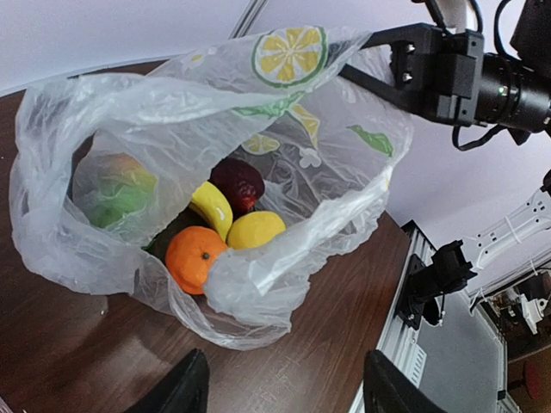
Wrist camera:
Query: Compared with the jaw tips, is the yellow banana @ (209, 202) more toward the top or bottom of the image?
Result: Top
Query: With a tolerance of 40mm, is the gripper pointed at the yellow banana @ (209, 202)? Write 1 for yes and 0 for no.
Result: 0
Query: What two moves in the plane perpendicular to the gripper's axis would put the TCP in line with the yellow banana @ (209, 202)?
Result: Left 9.5cm, down 4.4cm
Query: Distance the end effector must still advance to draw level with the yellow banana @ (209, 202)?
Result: Roughly 26.3cm
